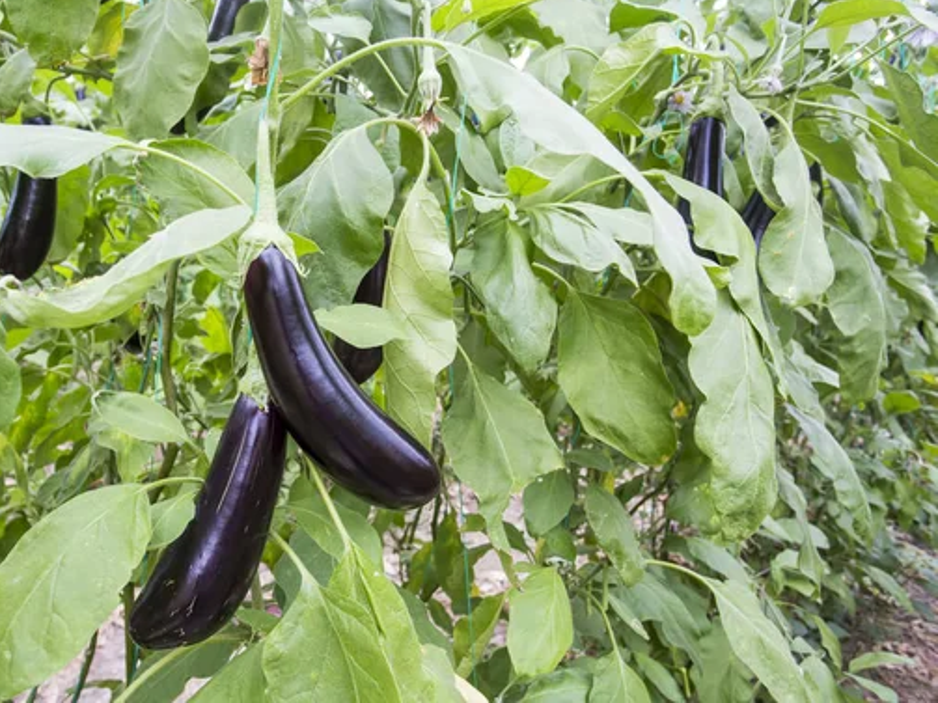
Find the distance between the eggplant located at column 329, row 396 and the camera.
A. 597 mm B. 966 mm
A.
Range to the spot at pixel column 722, row 79?
A. 1542 mm B. 991 mm C. 636 mm D. 409 mm
B.
Length of the straight line joining the eggplant located at column 329, row 396 and the spot at pixel column 426, row 314?
A. 152 mm B. 99 mm
A.
What's the distance to the spot at pixel column 426, row 314 from the camera position?
A. 351 mm B. 504 mm C. 722 mm
C.
closest to cam between the spot at pixel column 612, row 523 and the spot at pixel column 521, row 92?
A. the spot at pixel column 521, row 92 B. the spot at pixel column 612, row 523
A.
Let me check the distance from the spot at pixel column 722, row 79 to the spot at pixel column 612, row 523.
A. 493 mm B. 299 mm C. 182 mm
A.
